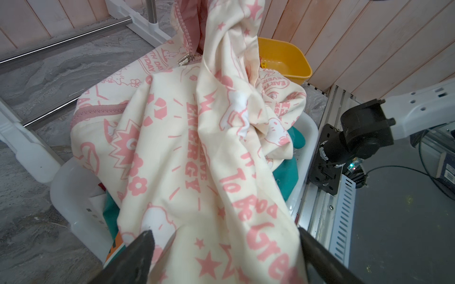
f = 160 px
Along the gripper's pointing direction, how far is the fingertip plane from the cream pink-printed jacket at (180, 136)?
49 mm
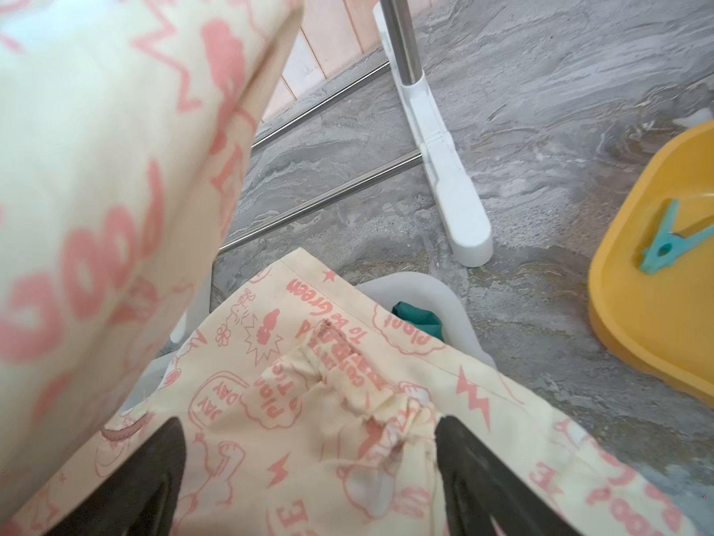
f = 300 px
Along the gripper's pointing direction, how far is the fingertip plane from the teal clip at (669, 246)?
139 mm
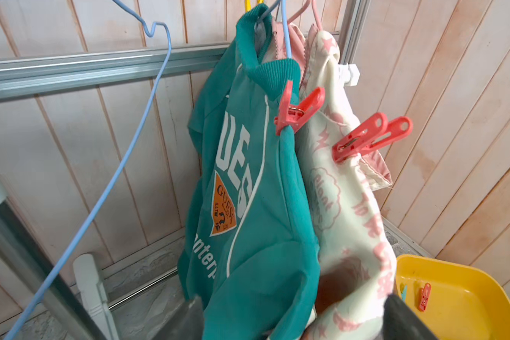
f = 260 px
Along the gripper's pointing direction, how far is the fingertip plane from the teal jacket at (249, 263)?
85 mm
